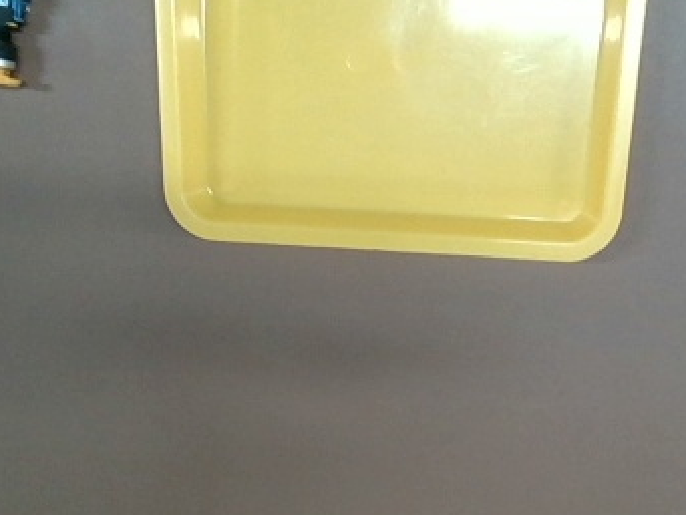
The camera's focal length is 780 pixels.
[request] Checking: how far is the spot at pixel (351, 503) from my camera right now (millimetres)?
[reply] roughly 649 mm
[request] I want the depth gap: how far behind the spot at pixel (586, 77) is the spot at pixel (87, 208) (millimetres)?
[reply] roughly 89 mm
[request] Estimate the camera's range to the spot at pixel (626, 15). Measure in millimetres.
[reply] roughly 517 mm
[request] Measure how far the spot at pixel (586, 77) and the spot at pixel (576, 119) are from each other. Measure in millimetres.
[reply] roughly 30 mm
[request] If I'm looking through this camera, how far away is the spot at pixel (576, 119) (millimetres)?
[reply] roughly 558 mm
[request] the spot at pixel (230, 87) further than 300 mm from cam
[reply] yes
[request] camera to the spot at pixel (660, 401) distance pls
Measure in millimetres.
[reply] roughly 585 mm
